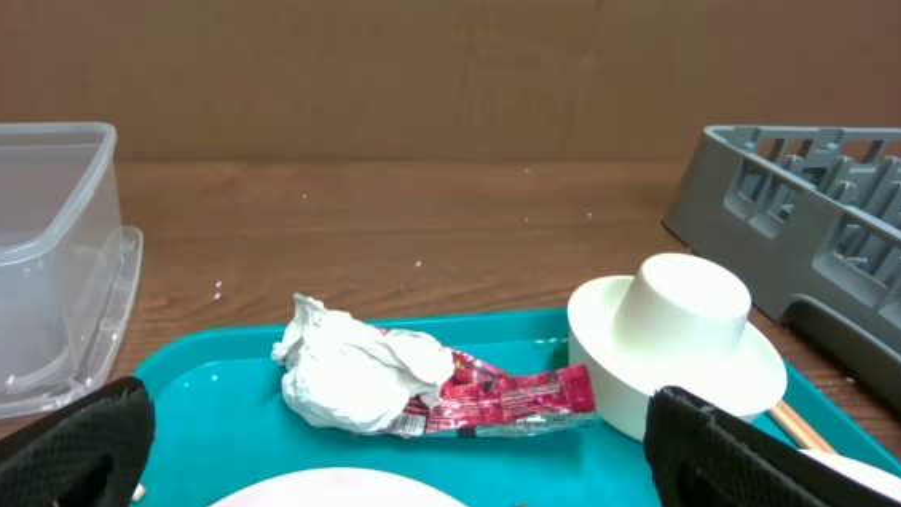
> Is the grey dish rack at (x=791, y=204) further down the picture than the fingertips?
No
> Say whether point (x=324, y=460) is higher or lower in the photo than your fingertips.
Lower
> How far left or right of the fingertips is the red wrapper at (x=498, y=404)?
53 mm to the right
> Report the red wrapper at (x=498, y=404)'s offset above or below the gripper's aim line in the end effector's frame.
139 mm down
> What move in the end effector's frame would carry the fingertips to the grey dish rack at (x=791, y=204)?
307 mm to the right, 92 mm down and 300 mm forward
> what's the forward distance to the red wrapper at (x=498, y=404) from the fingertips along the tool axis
Roughly 138 mm
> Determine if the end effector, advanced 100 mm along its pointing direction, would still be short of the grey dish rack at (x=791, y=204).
Yes
